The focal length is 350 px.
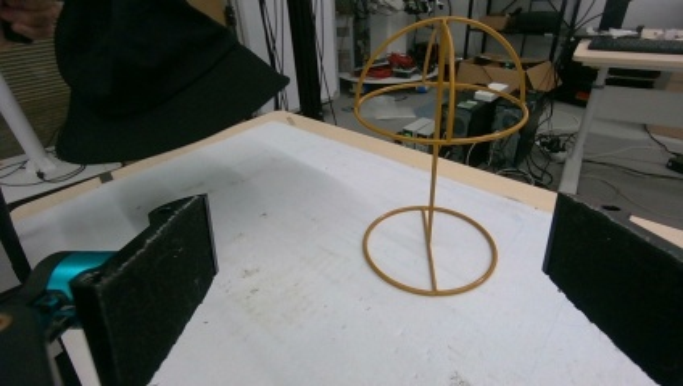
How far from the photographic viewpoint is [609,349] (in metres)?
0.303

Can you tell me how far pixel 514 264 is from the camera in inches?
15.51

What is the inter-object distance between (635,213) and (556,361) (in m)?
1.537

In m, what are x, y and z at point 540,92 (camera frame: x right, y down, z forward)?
(1.018, -0.511, 1.778)

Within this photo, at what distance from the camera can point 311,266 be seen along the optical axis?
0.413 meters

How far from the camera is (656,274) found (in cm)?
6.3

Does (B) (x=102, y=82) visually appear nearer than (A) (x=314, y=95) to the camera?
Yes

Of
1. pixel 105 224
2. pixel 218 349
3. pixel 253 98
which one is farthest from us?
pixel 105 224

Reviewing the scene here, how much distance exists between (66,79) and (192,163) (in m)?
0.307

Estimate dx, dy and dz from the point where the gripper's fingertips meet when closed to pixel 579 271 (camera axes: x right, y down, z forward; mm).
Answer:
(46, 12, -32)

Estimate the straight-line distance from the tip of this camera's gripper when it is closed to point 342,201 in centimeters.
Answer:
41.3

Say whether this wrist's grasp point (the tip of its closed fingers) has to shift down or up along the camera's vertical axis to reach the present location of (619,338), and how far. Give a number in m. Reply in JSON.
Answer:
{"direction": "down", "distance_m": 0.024}

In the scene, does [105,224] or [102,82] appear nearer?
[102,82]

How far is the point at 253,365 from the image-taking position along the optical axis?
1.022ft

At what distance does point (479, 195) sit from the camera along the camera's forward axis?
515mm

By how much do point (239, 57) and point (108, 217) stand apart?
33.6 cm

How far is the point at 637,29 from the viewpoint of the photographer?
4.534 feet

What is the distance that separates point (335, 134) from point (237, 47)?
0.370 metres

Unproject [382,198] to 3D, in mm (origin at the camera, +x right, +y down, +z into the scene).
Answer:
(62, 9, 524)

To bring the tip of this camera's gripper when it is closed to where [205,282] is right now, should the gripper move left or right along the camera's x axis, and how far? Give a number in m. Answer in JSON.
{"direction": "left", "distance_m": 0.042}

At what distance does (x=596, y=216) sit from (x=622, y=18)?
1869 mm

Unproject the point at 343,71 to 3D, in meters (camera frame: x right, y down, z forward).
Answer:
(0.025, -1.080, 3.123)

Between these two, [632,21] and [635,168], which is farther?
[632,21]

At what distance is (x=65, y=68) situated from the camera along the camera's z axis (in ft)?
1.198

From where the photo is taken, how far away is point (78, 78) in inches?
14.14

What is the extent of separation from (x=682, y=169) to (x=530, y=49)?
1.596 meters

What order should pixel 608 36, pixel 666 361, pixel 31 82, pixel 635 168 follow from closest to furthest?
pixel 666 361 < pixel 608 36 < pixel 635 168 < pixel 31 82
